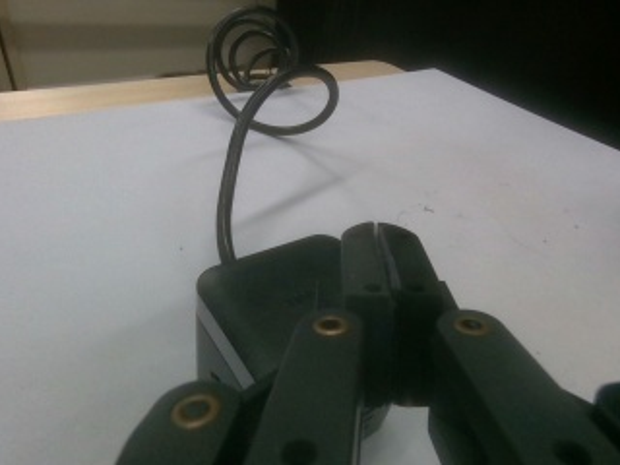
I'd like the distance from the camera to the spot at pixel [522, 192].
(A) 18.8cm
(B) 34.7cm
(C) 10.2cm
(B) 34.7cm
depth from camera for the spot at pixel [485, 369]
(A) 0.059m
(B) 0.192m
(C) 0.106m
(A) 0.059m
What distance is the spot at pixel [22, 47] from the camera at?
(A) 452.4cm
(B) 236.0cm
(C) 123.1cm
(C) 123.1cm
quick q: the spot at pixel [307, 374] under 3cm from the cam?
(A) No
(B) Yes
(A) No
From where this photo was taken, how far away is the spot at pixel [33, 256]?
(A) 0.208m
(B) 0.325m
(A) 0.208m
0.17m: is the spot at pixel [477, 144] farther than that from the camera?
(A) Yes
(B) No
(A) Yes
